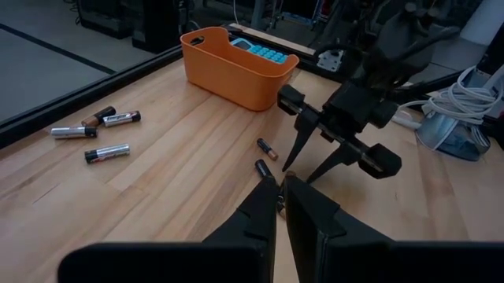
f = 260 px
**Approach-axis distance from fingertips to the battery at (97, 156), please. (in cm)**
19 centimeters more.

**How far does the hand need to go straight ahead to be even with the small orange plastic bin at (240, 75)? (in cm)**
About 34 centimeters, forward only.

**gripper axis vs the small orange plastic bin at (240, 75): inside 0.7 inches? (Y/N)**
N

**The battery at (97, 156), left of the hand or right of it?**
The answer is left.

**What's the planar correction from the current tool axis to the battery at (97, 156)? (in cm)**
It's 20 centimeters left and 6 centimeters down.

